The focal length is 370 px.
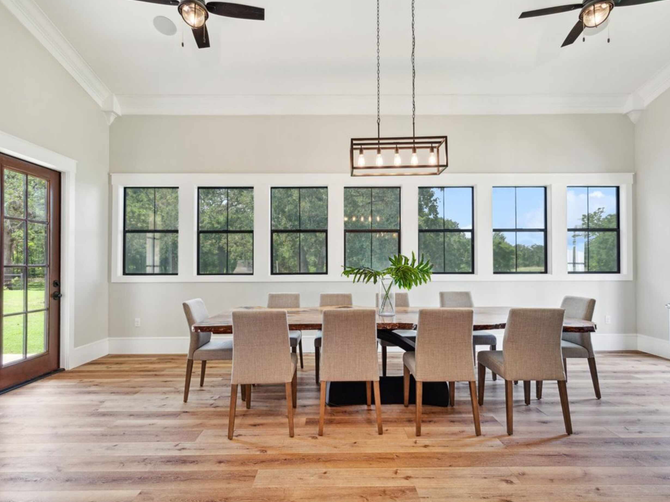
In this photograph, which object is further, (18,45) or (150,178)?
(150,178)

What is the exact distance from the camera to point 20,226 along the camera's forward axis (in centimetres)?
362

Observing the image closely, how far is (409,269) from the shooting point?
120 inches

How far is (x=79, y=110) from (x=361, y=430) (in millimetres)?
4672

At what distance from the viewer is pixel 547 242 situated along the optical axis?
16.4 ft

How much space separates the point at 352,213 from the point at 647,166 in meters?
3.81

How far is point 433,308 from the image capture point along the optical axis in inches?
101

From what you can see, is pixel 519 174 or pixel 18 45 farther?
pixel 519 174

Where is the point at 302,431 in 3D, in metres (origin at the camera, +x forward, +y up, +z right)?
(2.55, -1.26, -0.23)

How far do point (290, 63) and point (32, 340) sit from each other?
409 centimetres

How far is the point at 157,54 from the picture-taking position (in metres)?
4.18

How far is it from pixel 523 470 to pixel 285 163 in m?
4.11

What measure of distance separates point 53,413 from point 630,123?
282 inches

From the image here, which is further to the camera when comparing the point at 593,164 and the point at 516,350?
the point at 593,164

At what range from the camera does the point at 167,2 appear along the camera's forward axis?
2.76 m

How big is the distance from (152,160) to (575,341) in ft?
17.1

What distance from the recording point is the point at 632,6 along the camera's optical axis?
3484 millimetres

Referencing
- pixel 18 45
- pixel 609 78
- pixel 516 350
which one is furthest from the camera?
pixel 609 78

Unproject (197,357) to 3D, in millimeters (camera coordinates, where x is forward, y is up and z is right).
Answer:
(3069, -888, -1154)

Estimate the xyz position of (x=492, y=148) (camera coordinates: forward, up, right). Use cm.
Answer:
(495, 137, 210)

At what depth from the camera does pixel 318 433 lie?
2.50 meters

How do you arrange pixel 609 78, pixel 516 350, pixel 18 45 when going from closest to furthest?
pixel 516 350 < pixel 18 45 < pixel 609 78

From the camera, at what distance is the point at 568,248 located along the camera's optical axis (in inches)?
195
